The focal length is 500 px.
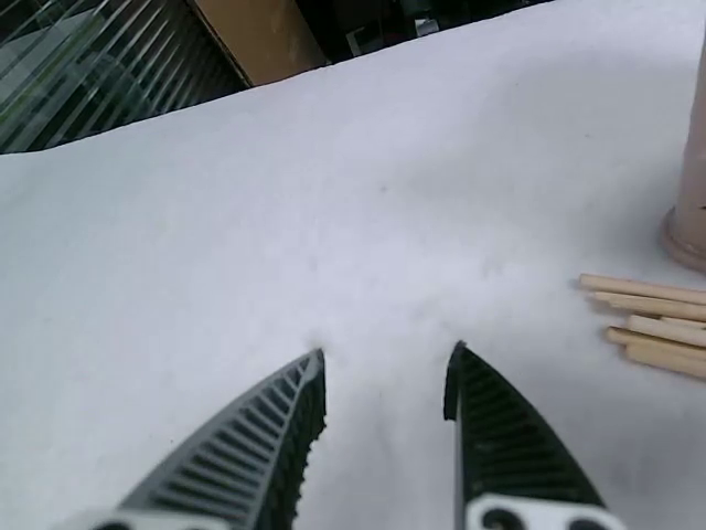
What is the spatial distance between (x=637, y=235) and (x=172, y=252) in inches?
10.31

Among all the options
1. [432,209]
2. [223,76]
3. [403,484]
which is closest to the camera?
[403,484]

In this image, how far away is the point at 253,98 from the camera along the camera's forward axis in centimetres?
40.9

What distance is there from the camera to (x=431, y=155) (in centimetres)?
28.5

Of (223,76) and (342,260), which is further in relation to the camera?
(223,76)

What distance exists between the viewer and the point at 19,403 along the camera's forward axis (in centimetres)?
29.4

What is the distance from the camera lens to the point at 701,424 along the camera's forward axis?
0.156 m

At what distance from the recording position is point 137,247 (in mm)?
344

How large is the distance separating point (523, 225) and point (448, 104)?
114mm

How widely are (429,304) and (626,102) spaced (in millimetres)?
144

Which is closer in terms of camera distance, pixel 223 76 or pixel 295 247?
pixel 295 247

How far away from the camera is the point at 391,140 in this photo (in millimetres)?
308

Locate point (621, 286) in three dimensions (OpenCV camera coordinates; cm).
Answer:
(10.3, 0.8, 19.1)

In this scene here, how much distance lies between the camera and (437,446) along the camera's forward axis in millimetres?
185

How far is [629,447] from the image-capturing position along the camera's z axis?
6.32 inches

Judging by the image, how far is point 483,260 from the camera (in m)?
0.227

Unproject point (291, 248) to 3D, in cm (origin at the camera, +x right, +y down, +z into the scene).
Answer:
(-3.4, -0.9, 28.2)

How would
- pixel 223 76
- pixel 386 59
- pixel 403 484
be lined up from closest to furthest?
pixel 403 484
pixel 386 59
pixel 223 76

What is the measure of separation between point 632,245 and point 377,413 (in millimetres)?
123

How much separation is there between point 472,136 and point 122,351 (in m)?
0.233

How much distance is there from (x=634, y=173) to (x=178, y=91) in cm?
80.8

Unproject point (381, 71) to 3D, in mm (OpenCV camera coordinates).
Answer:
(21, -140, 361)
